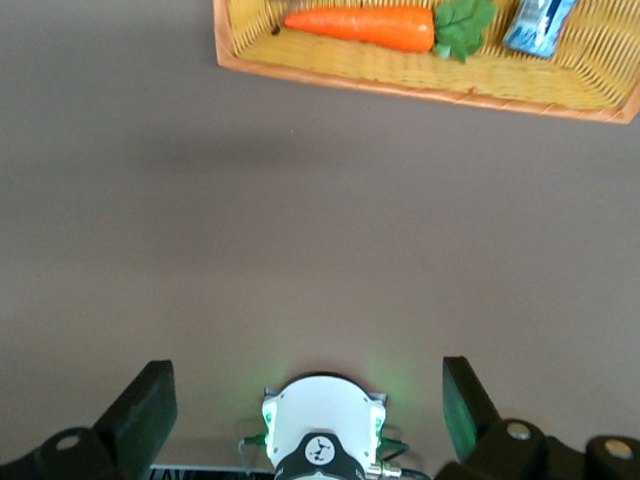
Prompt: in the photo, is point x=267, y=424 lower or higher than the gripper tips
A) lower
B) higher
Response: A) lower

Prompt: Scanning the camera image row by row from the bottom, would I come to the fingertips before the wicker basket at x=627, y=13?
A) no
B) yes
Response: B) yes

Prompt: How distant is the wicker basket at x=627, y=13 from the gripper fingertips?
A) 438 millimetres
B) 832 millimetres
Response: A) 438 millimetres

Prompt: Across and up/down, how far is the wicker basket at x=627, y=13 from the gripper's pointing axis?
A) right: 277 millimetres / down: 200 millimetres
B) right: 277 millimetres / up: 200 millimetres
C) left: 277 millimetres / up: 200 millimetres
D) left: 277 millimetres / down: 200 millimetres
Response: B) right: 277 millimetres / up: 200 millimetres

